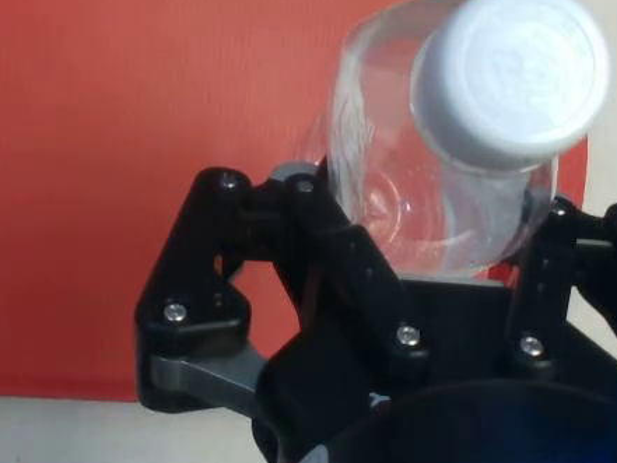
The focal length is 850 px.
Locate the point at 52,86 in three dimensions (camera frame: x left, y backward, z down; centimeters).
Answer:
(12.5, -42.0, -7.1)

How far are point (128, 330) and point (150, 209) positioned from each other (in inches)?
2.49

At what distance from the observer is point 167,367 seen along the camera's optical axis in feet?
0.509

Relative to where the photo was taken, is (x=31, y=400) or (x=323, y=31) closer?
(x=31, y=400)

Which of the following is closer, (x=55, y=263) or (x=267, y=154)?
(x=55, y=263)

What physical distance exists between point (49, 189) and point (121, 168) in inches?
1.42

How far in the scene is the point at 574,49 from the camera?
0.162 m

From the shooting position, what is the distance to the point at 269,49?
450 millimetres

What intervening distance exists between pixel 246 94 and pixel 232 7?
0.144 feet

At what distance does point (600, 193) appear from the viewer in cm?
51.2

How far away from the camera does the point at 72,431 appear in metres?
0.426

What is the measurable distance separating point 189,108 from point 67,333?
0.130 meters

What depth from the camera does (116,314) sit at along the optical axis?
431mm

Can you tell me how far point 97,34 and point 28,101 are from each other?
0.154ft

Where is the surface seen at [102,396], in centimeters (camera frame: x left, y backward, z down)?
(10.3, -42.3, 8.3)

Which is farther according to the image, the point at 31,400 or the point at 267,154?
the point at 267,154

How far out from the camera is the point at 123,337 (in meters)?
0.433

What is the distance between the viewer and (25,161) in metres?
0.417

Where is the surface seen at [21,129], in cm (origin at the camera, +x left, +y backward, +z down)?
(13.9, -41.6, -4.9)

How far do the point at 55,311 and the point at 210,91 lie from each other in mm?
136

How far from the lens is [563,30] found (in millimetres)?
162
